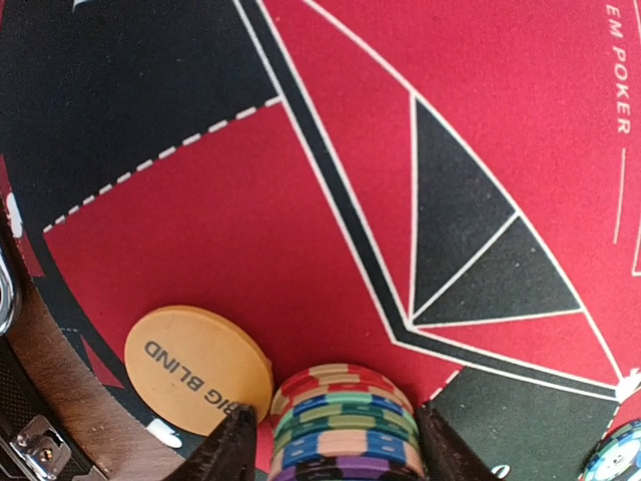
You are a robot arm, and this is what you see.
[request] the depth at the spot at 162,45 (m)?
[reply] About 0.068m.
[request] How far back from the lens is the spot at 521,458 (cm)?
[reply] About 10.4cm.
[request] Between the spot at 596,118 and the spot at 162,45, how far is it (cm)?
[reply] About 11.8cm.
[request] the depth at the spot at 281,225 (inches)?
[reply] About 3.2in.
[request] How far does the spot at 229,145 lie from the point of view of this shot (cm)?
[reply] About 7.5cm.
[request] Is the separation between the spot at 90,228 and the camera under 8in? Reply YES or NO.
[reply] YES.
